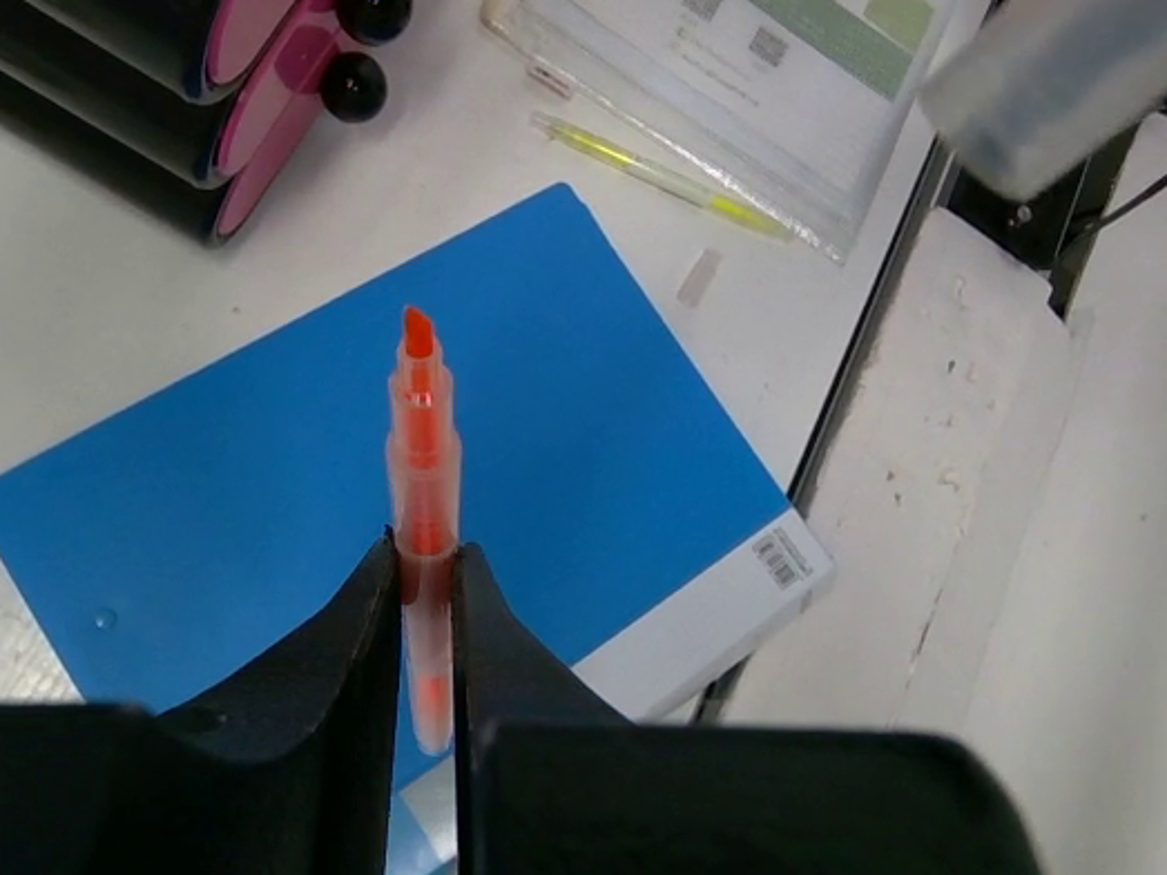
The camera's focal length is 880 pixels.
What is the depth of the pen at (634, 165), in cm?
47.6
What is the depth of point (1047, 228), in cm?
51.3
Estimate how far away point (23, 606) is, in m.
0.353
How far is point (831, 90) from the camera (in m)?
0.491
